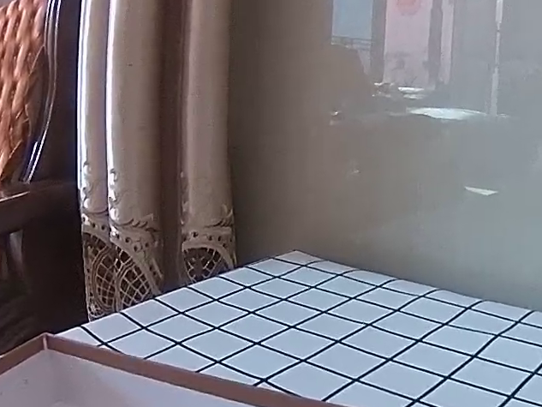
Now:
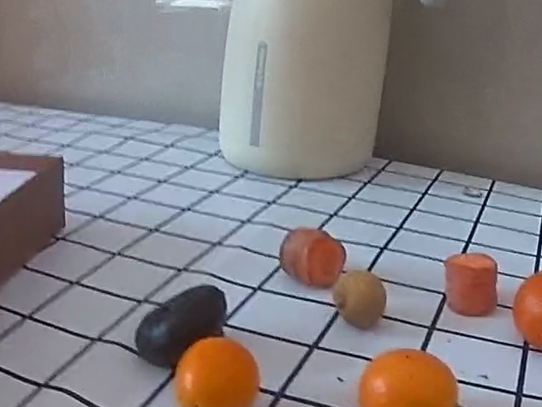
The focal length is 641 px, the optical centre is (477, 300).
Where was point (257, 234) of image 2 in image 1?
out of view
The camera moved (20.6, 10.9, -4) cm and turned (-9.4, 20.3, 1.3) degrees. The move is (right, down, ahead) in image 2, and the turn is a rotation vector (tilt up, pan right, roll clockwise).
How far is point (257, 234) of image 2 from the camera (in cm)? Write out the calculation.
In image 1: out of view, so can't triangulate
Estimated depth ~ 38.4 cm
